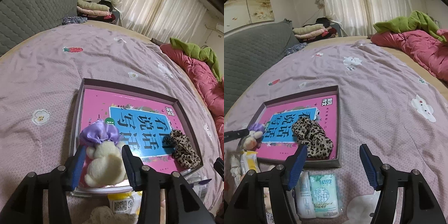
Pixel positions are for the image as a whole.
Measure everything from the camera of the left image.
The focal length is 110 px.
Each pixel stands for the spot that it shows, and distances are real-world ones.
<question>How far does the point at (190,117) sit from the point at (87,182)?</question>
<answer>Roughly 39.5 cm.</answer>
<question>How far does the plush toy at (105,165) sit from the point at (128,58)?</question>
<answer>Roughly 41.3 cm.</answer>
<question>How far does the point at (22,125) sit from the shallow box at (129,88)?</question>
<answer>Roughly 25.5 cm.</answer>
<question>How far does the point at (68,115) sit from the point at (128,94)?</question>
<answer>Roughly 16.0 cm.</answer>
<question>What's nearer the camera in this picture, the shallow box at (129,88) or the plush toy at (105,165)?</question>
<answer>The closer one is the plush toy.</answer>
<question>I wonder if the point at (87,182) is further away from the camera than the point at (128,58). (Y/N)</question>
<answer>N.</answer>
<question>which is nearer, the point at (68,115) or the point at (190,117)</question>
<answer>It looks like the point at (68,115) is nearer.</answer>
